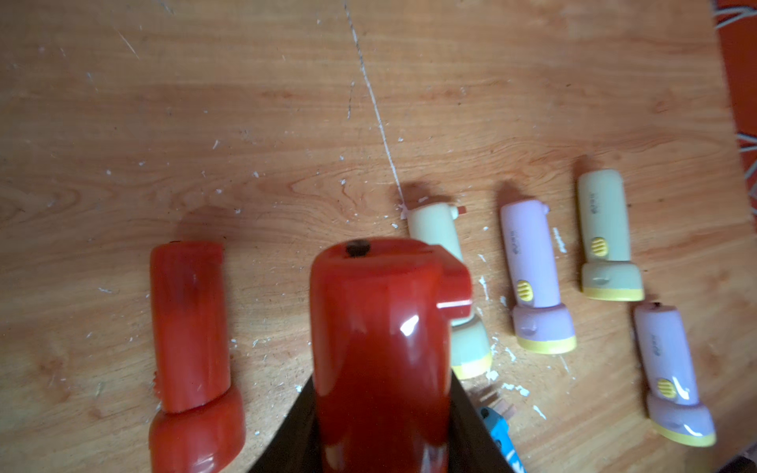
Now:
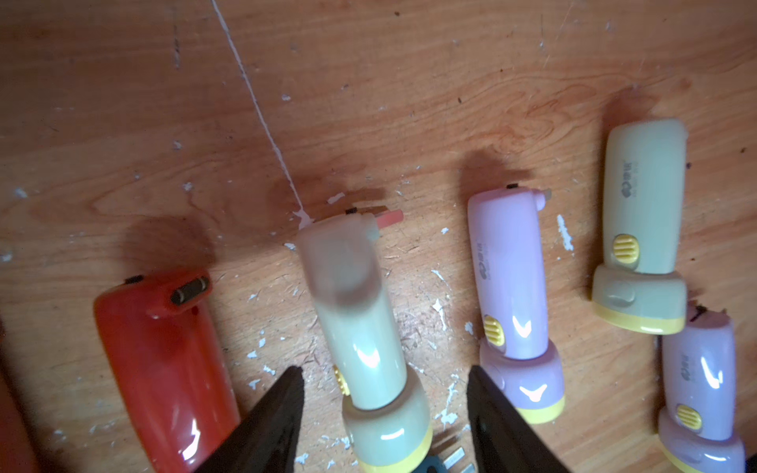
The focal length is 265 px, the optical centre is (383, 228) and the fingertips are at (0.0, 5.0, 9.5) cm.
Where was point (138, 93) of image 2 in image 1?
[326, 128]
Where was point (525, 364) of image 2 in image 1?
[548, 309]
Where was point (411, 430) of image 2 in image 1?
[479, 344]
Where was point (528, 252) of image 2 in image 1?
[543, 238]
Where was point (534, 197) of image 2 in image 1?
[542, 205]
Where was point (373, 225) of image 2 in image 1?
[456, 209]
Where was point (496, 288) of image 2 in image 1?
[525, 259]
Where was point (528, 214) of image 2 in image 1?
[540, 215]
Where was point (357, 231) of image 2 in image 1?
[448, 210]
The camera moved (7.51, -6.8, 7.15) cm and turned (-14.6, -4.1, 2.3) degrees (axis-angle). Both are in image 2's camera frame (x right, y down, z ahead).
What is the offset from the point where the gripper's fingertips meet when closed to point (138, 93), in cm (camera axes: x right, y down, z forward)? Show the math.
In image 1: (326, 128)
Lens distortion: small
With the camera's turn undone = (326, 128) rotated by (14.6, 4.1, -2.3) degrees = (333, 45)
Shift in x = 333 − 138 = 195 px
Pixels from centre = 333 − 383 = -50 px
Depth = (focal length × move right − pixels from centre × move ahead) / shift = (265 × 7.51 − (-50) × 7.15) / 195 = (1990.15 − (-357.5)) / 195 = 2347.65 / 195 = 12.0 cm
Right of the camera ≈ -11.1 cm
Down from the camera ≈ -5.8 cm
From the fingertips = (right, down, depth) − fingertips = (-11.1, -5.8, 12.0) − (0.0, 5.0, 9.5) = (-11.1, -10.8, 2.5) cm
Between the fingers? no
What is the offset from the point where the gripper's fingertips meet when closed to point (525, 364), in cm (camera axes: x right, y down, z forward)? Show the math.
In image 1: (548, 309)
Lens distortion: small
With the camera's turn undone = (548, 309) rotated by (14.6, 4.1, -2.3) degrees = (570, 234)
Shift in y = 234 − 364 = -130 px
Pixels from centre = 234 − 228 = 6 px
Depth = (focal length × move down − pixels from centre × move ahead) / shift = (265 × (-6.8) − 6 × 7.15) / (-130) = (-1802 − 42.9) / (-130) = -1844.9 / (-130) = 14.2 cm
Right of the camera ≈ 7.6 cm
Down from the camera ≈ 6.8 cm
From the fingertips = (right, down, depth) − fingertips = (7.6, 6.8, 14.2) − (0.0, 5.0, 9.5) = (7.6, 1.8, 4.7) cm
Between the fingers? no
